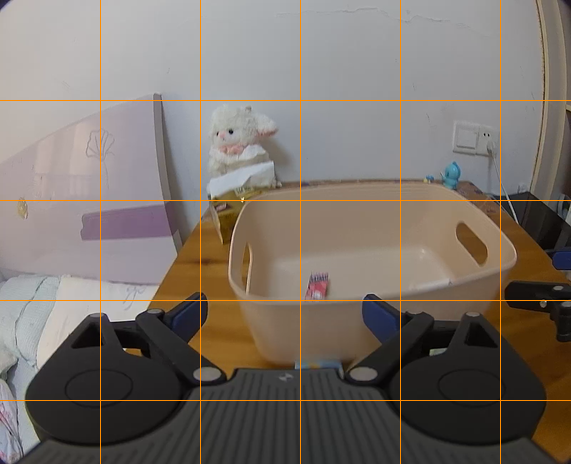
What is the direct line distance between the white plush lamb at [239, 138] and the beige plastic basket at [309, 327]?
roughly 458 mm
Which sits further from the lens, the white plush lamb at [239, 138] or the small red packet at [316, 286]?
the white plush lamb
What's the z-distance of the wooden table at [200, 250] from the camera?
roughly 472 mm
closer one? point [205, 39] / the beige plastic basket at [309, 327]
the beige plastic basket at [309, 327]
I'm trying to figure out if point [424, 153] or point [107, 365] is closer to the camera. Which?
point [107, 365]
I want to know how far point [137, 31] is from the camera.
roughly 482 mm
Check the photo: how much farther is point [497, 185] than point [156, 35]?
roughly 160 mm
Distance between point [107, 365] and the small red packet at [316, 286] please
roughly 318 mm
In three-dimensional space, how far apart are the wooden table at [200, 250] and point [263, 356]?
roughly 268 mm
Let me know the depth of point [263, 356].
roughly 263 mm
